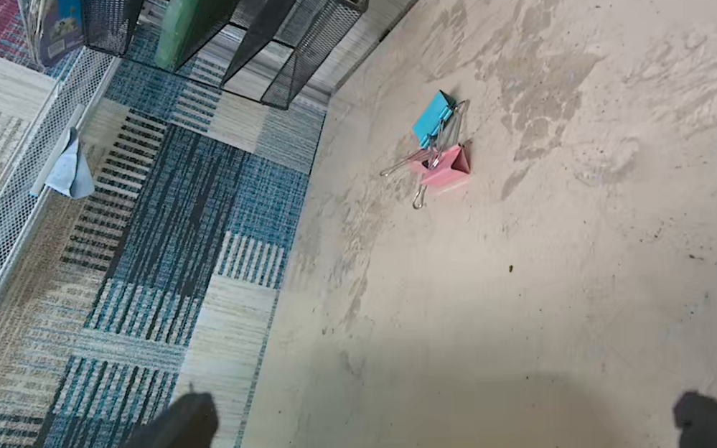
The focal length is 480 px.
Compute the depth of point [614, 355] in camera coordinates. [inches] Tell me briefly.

Approximately 9 in.

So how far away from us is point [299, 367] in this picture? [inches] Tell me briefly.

Estimated at 26 in.

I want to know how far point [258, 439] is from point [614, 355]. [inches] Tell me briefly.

approx 23 in

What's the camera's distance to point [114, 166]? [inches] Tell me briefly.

Around 34 in.

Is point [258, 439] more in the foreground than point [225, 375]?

yes

